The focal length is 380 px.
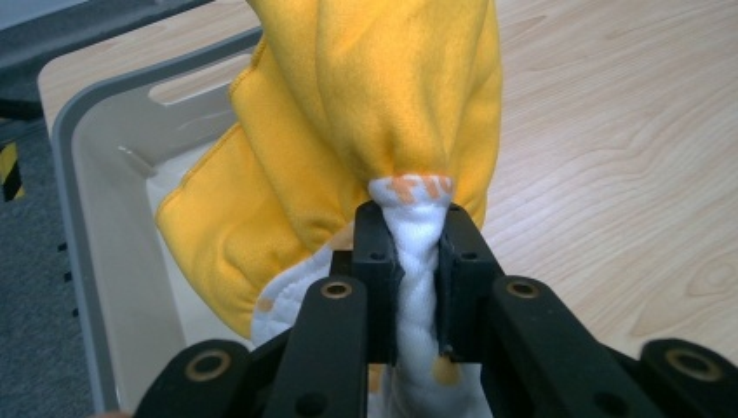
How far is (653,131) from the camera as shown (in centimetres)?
32.9

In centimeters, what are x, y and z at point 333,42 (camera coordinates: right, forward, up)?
(-0.7, 7.7, 3.4)

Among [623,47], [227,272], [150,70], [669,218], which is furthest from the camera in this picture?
[623,47]

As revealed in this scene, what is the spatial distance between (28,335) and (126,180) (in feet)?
2.945

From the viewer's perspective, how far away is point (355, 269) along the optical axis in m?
0.078

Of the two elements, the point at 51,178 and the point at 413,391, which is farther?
the point at 51,178

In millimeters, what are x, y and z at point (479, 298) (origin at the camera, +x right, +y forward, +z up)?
(23, 78, -19)

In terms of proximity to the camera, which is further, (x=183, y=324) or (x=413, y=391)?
(x=183, y=324)

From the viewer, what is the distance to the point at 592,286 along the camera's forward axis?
28.0 centimetres

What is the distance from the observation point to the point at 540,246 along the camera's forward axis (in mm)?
292

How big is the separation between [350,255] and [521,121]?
295mm

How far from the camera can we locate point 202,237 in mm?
167

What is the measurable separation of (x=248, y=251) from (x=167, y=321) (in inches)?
6.42

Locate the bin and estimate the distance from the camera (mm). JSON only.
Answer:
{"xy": [73, 131], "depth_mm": 248}

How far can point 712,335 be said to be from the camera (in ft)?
0.869

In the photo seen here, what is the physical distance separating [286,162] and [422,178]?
0.060 m

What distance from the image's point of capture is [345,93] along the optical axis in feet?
0.253

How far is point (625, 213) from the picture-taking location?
301 millimetres
